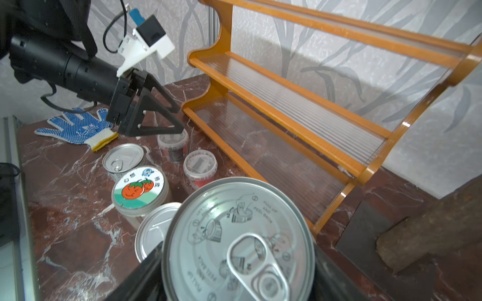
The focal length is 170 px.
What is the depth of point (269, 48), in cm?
62.8
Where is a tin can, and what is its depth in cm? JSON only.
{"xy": [235, 229], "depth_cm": 9.4}
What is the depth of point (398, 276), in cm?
29.6
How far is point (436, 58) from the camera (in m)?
0.179
